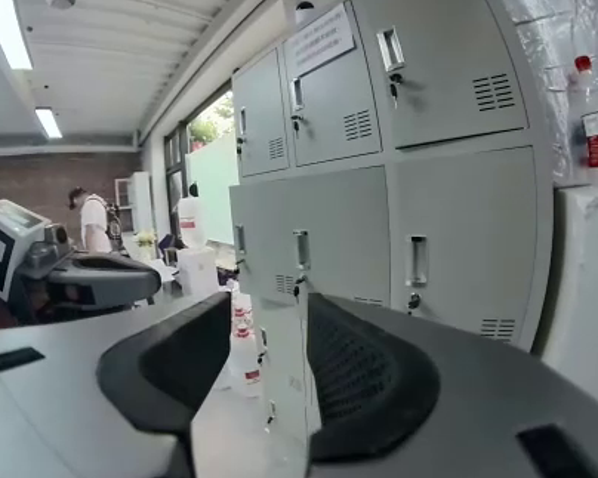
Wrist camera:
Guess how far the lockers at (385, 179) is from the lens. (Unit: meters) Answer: The camera is 0.47 m from the lockers at (385, 179).
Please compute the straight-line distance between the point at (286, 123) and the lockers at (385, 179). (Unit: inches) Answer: Somewhere around 14 in.
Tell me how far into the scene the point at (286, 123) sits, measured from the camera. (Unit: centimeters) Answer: About 63 cm.
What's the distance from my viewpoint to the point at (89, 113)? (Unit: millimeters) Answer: It's 2340 mm away.
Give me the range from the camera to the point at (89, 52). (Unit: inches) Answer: About 45 in.
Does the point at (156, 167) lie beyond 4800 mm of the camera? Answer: no
